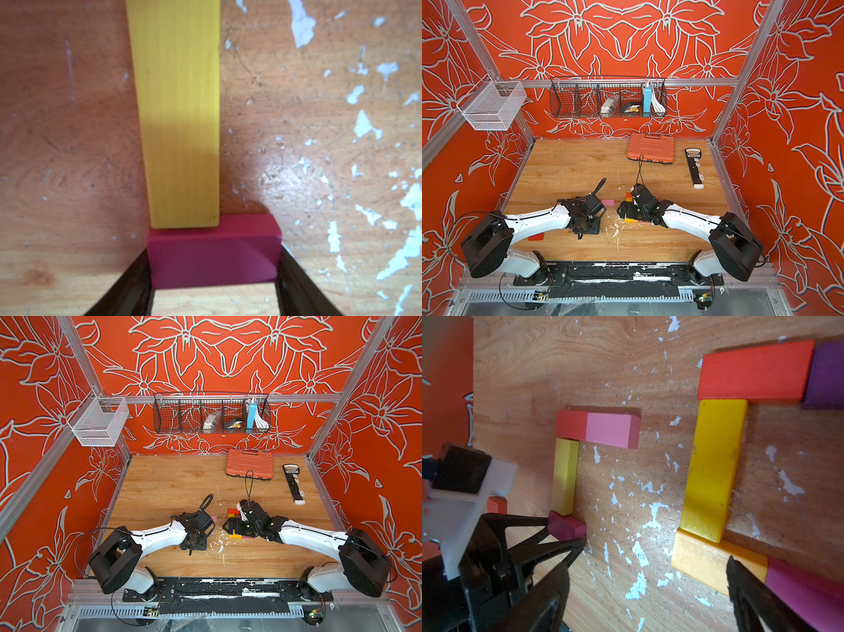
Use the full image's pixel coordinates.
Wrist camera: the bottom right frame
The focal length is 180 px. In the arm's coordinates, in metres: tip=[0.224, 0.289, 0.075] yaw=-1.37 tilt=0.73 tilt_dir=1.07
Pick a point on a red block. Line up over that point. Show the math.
Red block: pixel (571, 423)
Spot straight below the gripper: (683, 541)
Gap right in the image ≈ -0.138 m
Gap up in the image ≈ 0.099 m
Image right, in the arm's axes = (cos(yaw), sin(yaw)) = (cos(-1.37), sin(-1.37)) = (0.199, -0.980)
Image up, in the arm's axes = (-sin(yaw), cos(yaw)) = (0.980, 0.199)
Move = gap right · image right + gap up · image up = -0.138 · (0.199, -0.980) + 0.099 · (0.980, 0.199) = (0.070, 0.155) m
Target = tip + move = (0.224, 0.289) + (0.070, 0.155) = (0.294, 0.444) m
Distance to move = √(0.070² + 0.155²) = 0.170 m
Lined up already (within 0.02 m)? 0.170 ≥ 0.02, so no
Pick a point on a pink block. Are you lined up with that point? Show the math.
Pink block: pixel (612, 430)
Spot straight below the gripper: (683, 541)
Gap right in the image ≈ -0.074 m
Gap up in the image ≈ 0.086 m
Image right, in the arm's axes = (cos(yaw), sin(yaw)) = (cos(-1.37), sin(-1.37)) = (0.199, -0.980)
Image up, in the arm's axes = (-sin(yaw), cos(yaw)) = (0.980, 0.199)
Move = gap right · image right + gap up · image up = -0.074 · (0.199, -0.980) + 0.086 · (0.980, 0.199) = (0.070, 0.090) m
Target = tip + move = (0.224, 0.289) + (0.070, 0.090) = (0.294, 0.379) m
Distance to move = √(0.070² + 0.090²) = 0.114 m
Lined up (within 0.02 m)? 0.114 ≥ 0.02, so no
